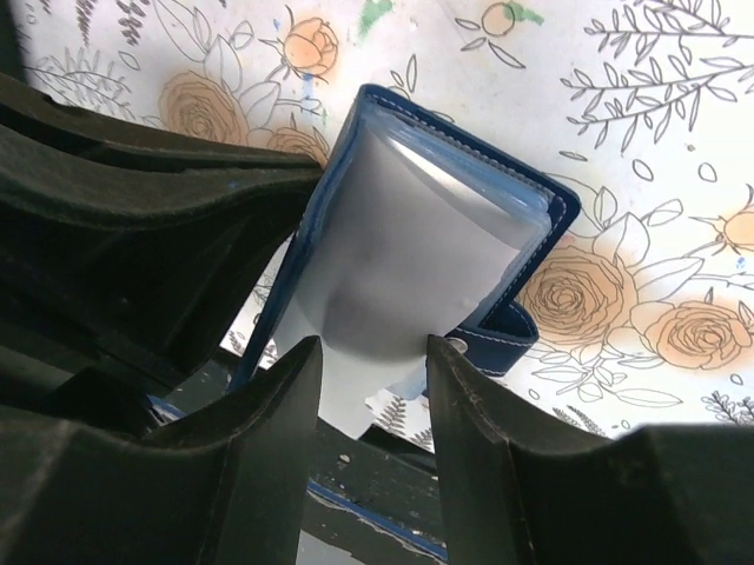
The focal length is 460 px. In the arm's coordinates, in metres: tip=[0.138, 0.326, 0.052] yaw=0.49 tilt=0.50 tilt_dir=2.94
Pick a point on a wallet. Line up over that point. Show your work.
Wallet: at (425, 230)
Going straight down, the gripper lands at: (388, 325)
Error right in the image ≈ 0.010 m
Error up in the image ≈ 0.036 m
Image right, in the arm's axes = (cos(yaw), sin(yaw)) = (cos(0.49), sin(0.49)) = (0.882, 0.471)
Image up, in the arm's axes = (-sin(yaw), cos(yaw)) = (-0.471, 0.882)
Move = error right · image right + error up · image up = 0.010 · (0.882, 0.471) + 0.036 · (-0.471, 0.882) = (-0.008, 0.036) m
Goal = tip + move = (0.138, 0.326) + (-0.008, 0.036) = (0.130, 0.362) m
Length of the move = √((-0.008)² + 0.036²) = 0.037 m
Lined up before the move (within 0.02 m)? 0.037 ≥ 0.02, so no
